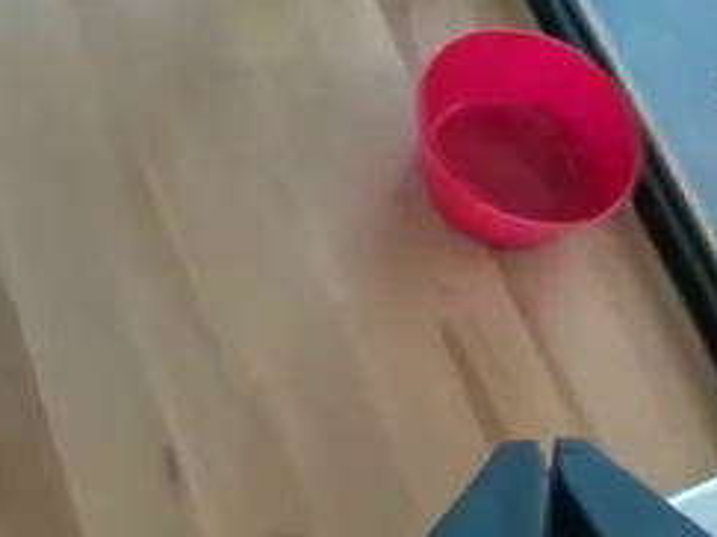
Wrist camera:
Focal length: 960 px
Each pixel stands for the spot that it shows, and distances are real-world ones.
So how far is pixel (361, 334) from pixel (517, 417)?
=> 8.5 centimeters
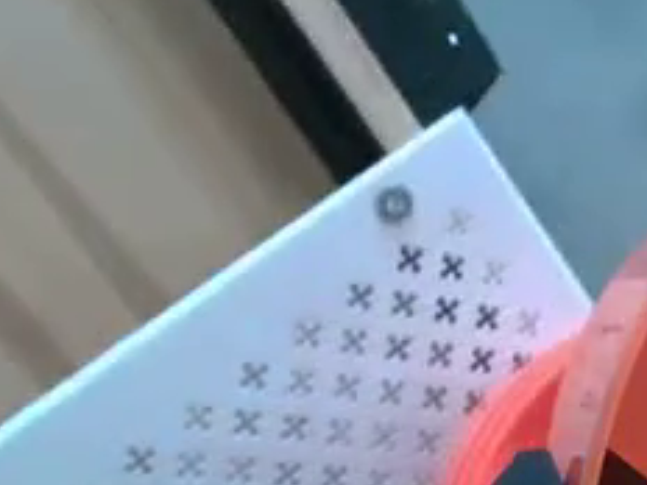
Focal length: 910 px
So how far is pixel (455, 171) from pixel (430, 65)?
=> 21.4 centimeters
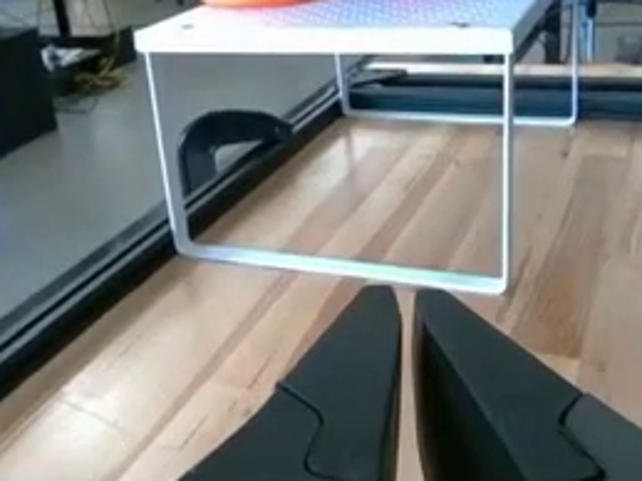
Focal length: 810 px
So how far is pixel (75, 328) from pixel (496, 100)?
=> 43.1 centimeters
